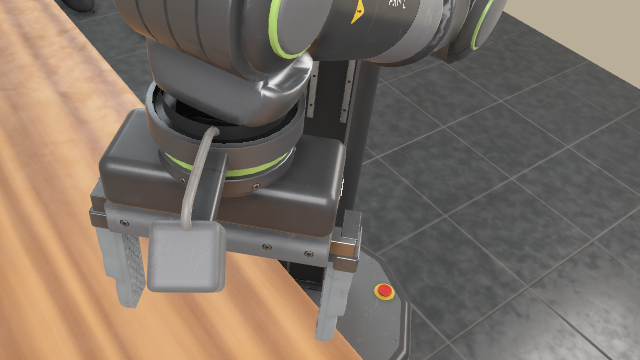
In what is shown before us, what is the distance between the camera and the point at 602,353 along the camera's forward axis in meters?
1.68

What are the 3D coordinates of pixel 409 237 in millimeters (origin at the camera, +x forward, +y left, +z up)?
(1921, -281, -180)

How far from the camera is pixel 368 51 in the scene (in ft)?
1.07

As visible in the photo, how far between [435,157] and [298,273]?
0.99 metres

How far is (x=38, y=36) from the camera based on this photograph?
92.0cm

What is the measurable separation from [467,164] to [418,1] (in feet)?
6.31

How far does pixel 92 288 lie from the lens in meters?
0.60

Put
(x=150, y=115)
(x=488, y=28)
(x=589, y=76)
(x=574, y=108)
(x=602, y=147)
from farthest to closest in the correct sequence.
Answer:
1. (x=589, y=76)
2. (x=574, y=108)
3. (x=602, y=147)
4. (x=488, y=28)
5. (x=150, y=115)

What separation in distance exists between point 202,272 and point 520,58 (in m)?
2.82

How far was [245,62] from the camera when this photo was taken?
0.714ft

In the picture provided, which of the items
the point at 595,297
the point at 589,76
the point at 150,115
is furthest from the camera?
the point at 589,76

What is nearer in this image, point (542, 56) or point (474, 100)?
point (474, 100)

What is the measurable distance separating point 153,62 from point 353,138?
86.9 cm

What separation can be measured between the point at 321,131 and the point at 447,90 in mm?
1553

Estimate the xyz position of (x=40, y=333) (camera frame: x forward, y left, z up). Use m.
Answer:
(0.563, 0.257, -0.141)

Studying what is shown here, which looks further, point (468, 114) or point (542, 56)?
point (542, 56)

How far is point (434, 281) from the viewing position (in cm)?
180.2

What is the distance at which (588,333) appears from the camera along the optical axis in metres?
1.72

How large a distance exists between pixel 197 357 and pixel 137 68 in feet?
6.79

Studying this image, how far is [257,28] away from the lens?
20.4cm

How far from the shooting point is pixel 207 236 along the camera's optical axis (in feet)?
0.67

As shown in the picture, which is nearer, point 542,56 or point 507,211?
point 507,211

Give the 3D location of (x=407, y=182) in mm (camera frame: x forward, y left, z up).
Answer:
(2106, -301, -9)
